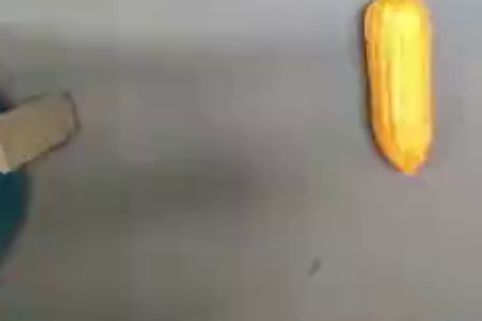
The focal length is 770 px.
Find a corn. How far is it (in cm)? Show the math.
Position in the image: (399, 22)
Edge pixels: (369, 83), (431, 83)
Size in pixels = 431 − 369 = 62 px
Physical size ≈ 4.4 cm
Distance from the camera = focal length × physical size / size in pixels = 770 × 4.4 / 62 = 54.6 cm
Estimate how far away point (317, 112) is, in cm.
59.3
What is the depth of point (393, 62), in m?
0.550
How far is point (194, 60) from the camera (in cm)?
58.9
